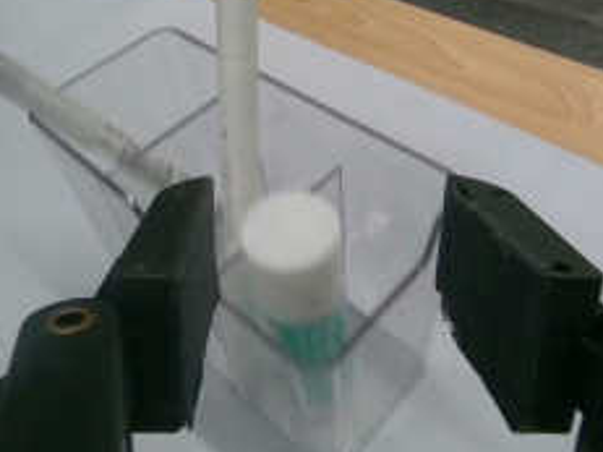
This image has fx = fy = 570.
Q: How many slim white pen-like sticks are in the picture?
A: There are two slim white pen-like sticks.
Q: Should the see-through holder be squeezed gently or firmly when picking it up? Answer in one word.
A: Gently
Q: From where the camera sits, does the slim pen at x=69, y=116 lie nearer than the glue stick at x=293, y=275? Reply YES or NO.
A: NO
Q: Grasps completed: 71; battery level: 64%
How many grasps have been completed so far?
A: 71 grasps have been completed.
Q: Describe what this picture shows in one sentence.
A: Two black gripper fingers are on either side of a clear divided container that holds slim white pen-like sticks and a white-topped tube with a green band.
